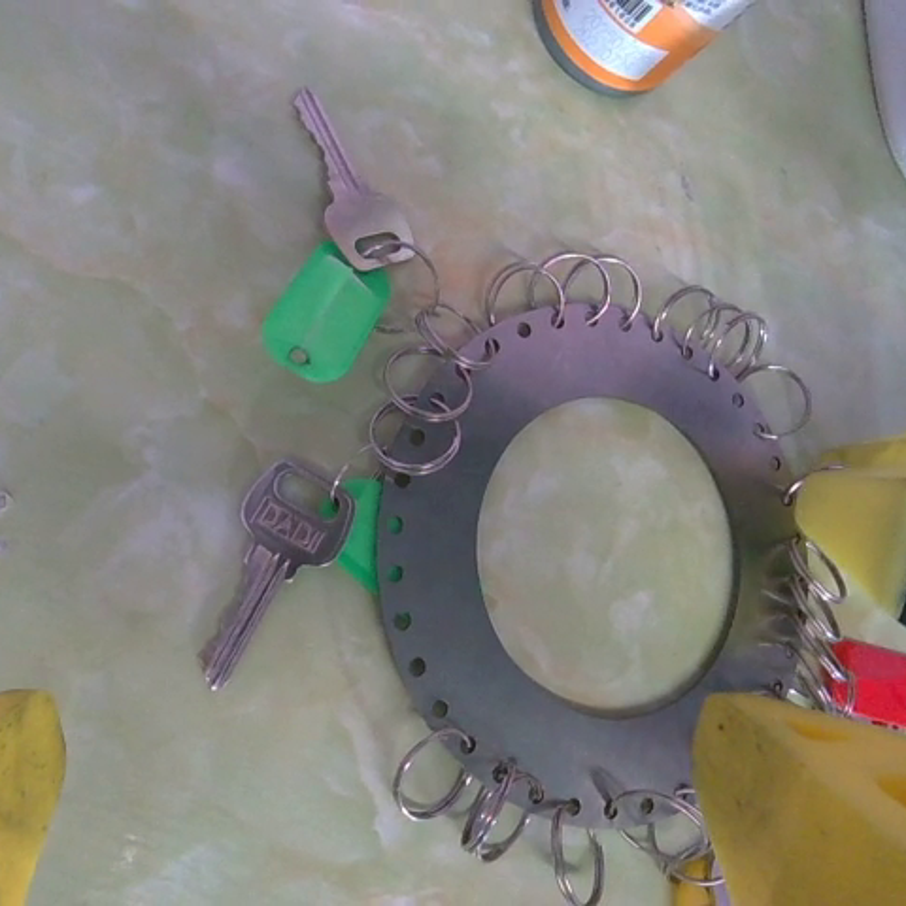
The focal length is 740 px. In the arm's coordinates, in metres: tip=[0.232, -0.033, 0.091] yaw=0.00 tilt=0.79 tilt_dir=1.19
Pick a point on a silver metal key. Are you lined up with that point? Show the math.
Silver metal key: pixel (278, 548)
Where the gripper would land if lowered straight down: (253, 650)
Gap right in the picture ≈ 0.005 m
Gap up in the picture ≈ 0.024 m
Picture right, in the arm's axes = (cos(yaw), sin(yaw)) = (cos(0.00), sin(0.00)) = (1.000, 0.000)
Picture up, in the arm's axes = (-sin(yaw), cos(yaw)) = (0.000, 1.000)
Move = gap right × picture right + gap up × picture up = 0.005 × (1.000, 0.000) + 0.024 × (0.000, 1.000) = (0.005, 0.024) m
Target = tip + move = (0.232, -0.033) + (0.005, 0.024) = (0.237, -0.009) m
Distance to move = √(0.005² + 0.024²) = 0.025 m
Lined up (within 0.02 m)? 0.025 ≥ 0.02, so no
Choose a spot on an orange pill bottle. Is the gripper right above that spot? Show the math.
Orange pill bottle: pixel (623, 29)
Where the gripper would land if lowered straight down: (253, 650)
Gap right in the picture ≈ 0.090 m
Gap up in the picture ≈ 0.168 m
Picture right, in the arm's axes = (cos(yaw), sin(yaw)) = (cos(0.00), sin(0.00)) = (1.000, 0.000)
Picture up, in the arm's axes = (-sin(yaw), cos(yaw)) = (0.000, 1.000)
Move = gap right × picture right + gap up × picture up = 0.090 × (1.000, 0.000) + 0.168 × (0.000, 1.000) = (0.090, 0.168) m
Target = tip + move = (0.232, -0.033) + (0.090, 0.168) = (0.322, 0.135) m
Distance to move = √(0.090² + 0.168²) = 0.191 m
Lined up (within 0.02 m)? 0.191 ≥ 0.02, so no
